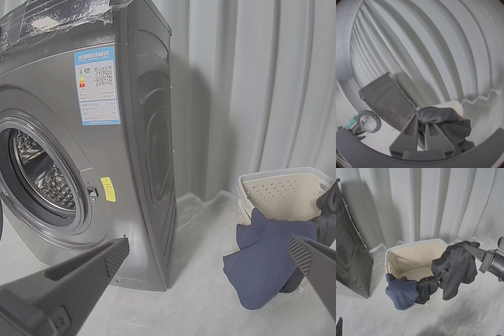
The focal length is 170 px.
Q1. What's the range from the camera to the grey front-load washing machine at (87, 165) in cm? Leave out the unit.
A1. 30.7

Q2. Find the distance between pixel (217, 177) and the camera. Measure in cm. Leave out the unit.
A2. 92.0

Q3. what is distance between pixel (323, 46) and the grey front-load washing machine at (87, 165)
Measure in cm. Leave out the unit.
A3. 102.5

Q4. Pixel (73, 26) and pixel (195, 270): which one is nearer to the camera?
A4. pixel (73, 26)

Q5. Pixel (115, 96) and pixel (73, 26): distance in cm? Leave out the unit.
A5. 12.2

